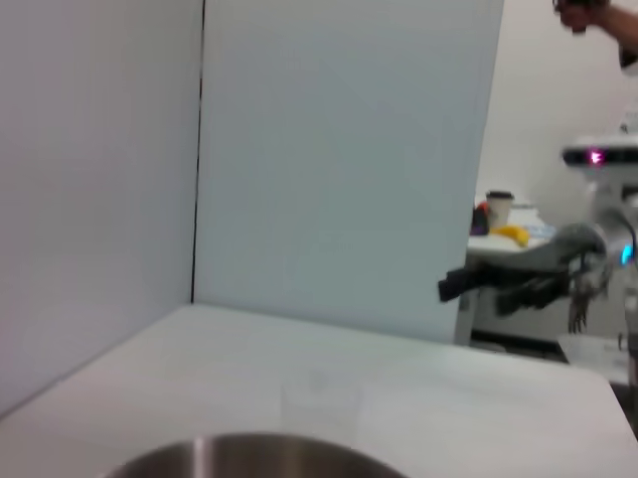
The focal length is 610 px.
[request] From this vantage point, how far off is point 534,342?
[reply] approximately 279.7 cm
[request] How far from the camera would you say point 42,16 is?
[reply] approximately 57.1 cm
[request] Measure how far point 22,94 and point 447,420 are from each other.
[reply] approximately 52.4 cm
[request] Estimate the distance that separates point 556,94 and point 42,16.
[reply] approximately 235.9 cm
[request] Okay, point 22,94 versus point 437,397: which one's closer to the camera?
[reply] point 22,94
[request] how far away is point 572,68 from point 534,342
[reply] approximately 119.2 cm
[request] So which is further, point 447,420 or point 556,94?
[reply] point 556,94
